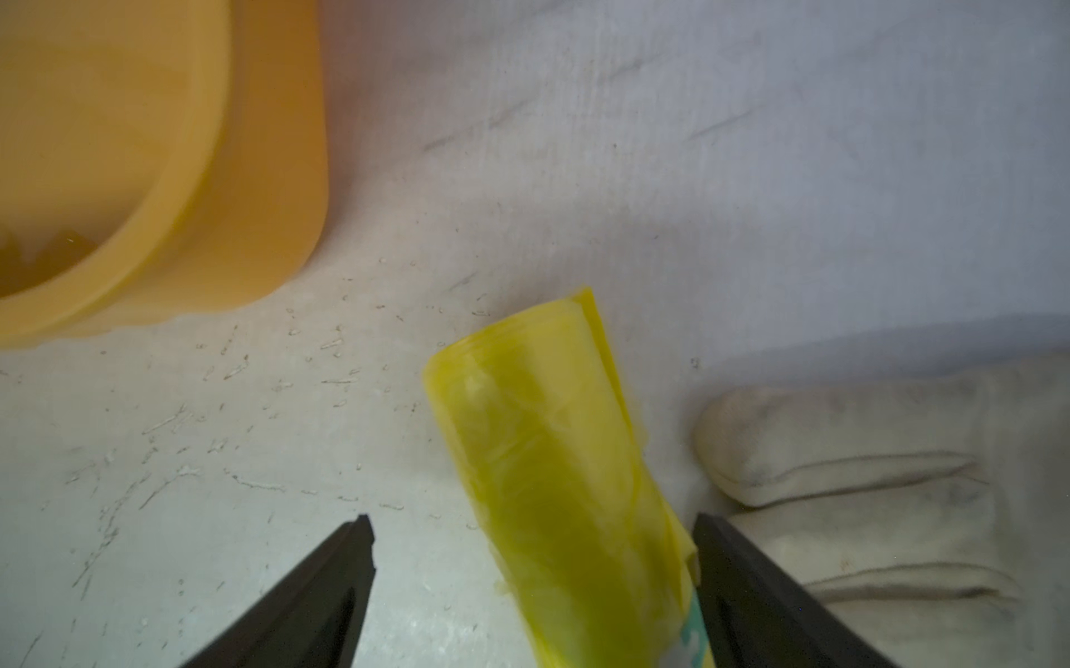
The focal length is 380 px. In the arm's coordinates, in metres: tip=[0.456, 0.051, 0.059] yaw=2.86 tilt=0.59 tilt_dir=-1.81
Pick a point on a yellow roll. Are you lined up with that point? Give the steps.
Yellow roll: pixel (538, 441)
Spot straight below the gripper: (531, 540)
Offset right in the picture ≈ 0.001 m
Offset up in the picture ≈ 0.024 m
Picture right, in the arm's axes = (cos(yaw), sin(yaw)) = (cos(2.86), sin(2.86)) = (-0.961, 0.278)
Picture up, in the arm's axes = (-sin(yaw), cos(yaw)) = (-0.278, -0.961)
Move = offset right × picture right + offset up × picture up = 0.001 × (-0.961, 0.278) + 0.024 × (-0.278, -0.961) = (-0.008, -0.023) m
Target = tip + move = (0.456, 0.051) + (-0.008, -0.023) = (0.448, 0.028) m
Length of the move = √((-0.008)² + (-0.023)²) = 0.024 m
Lined up (within 0.02 m)? 0.024 ≥ 0.02, so no
